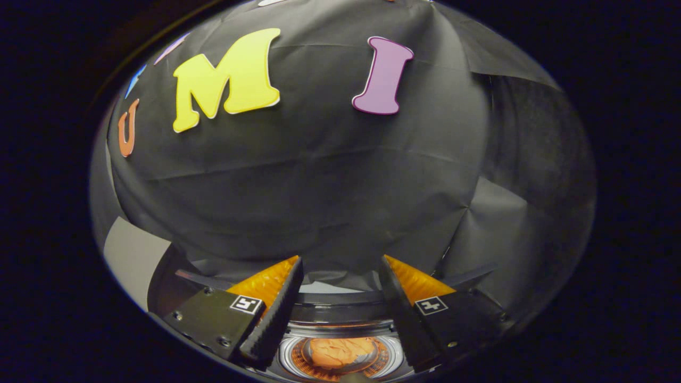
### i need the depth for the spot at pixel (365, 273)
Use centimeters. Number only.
85.1

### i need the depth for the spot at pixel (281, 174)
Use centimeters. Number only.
48.4

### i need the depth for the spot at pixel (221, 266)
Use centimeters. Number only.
71.2

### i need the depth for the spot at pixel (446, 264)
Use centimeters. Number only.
55.6

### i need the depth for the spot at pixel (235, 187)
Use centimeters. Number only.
47.0

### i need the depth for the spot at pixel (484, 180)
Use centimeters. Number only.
41.9

